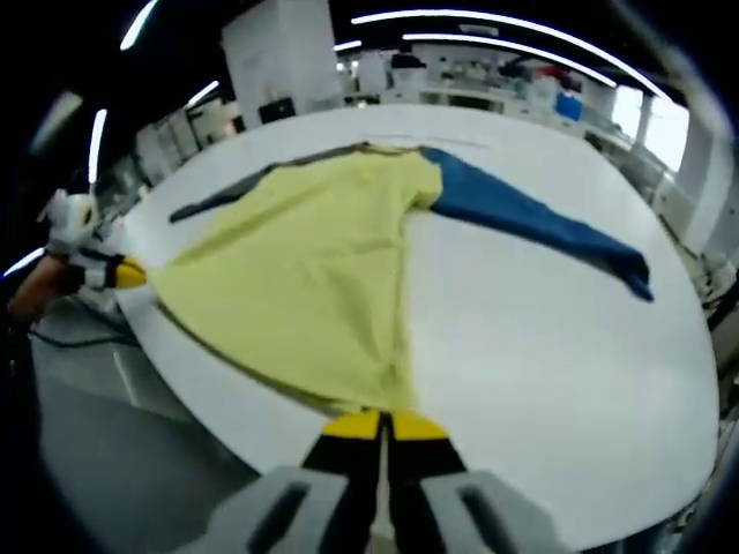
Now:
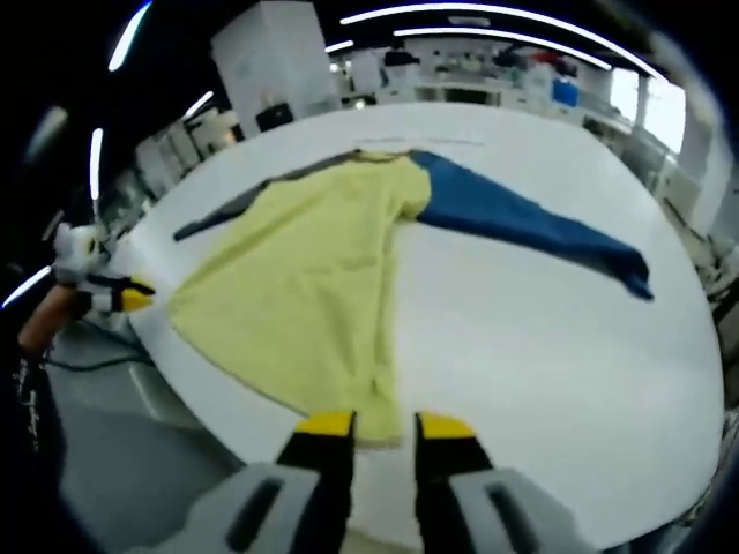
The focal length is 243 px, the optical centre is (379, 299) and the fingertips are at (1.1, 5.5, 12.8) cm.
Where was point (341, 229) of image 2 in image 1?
[351, 214]
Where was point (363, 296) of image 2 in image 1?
[378, 278]
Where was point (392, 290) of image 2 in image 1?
[405, 275]
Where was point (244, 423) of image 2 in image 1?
[238, 412]
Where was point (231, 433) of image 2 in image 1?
[222, 422]
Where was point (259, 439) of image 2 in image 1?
[255, 430]
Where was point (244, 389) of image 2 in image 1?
[238, 374]
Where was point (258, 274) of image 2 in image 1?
[260, 254]
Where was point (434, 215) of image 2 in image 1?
[448, 206]
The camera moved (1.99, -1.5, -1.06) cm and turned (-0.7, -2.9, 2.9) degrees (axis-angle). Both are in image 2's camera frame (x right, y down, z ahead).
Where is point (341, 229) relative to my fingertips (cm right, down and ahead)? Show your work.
Same point in image 1: (351, 214)
Lens distortion: small
Without the rotation = (351, 214) rotated by (0.7, 2.9, -2.9) degrees = (359, 212)
Disparity in x = 359 - 341 = 18 px
Pixels from centre = 359 - 379 = -20 px
Depth = (focal length × move right - pixels from centre × move ahead) / disparity = (243 × 1.99 - (-20) × (-1.06)) / 18 = (483.57 - 21.2) / 18 = 462.37 / 18 = 25.7 cm
Right of the camera ≈ -4.2 cm
Down from the camera ≈ -7.7 cm
Offset = (right, down, depth) - fingertips = (-4.2, -7.7, 25.7) - (1.1, 5.5, 12.8) = (-5.3, -13.2, 12.9) cm
Would the fingertips close on that exact spot? no
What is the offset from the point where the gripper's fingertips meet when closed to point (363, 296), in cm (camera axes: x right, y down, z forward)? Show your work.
Same point in image 1: (378, 278)
Lens distortion: small
Without the rotation = (378, 278) rotated by (0.7, 2.9, -2.9) degrees = (389, 275)
Disparity in x = 389 - 363 = 26 px
Pixels from centre = 389 - 379 = 10 px
Depth = (focal length × move right - pixels from centre × move ahead) / disparity = (243 × 1.99 - 10 × (-1.06)) / 26 = (483.57 - (-10.6)) / 26 = 494.17 / 26 = 19.0 cm
Right of the camera = (x - centre x) × depth / focal length = (363 - 379) × 19.0 / 243 = -1.3 cm
Down from the camera = (y - centre y) × depth / focal length = (296 - 299) × 19.0 / 243 = -0.2 cm
Offset = (right, down, depth) - fingertips = (-1.3, -0.2, 19.0) - (1.1, 5.5, 12.8) = (-2.4, -5.7, 6.2) cm
Would the fingertips close on that exact spot? no
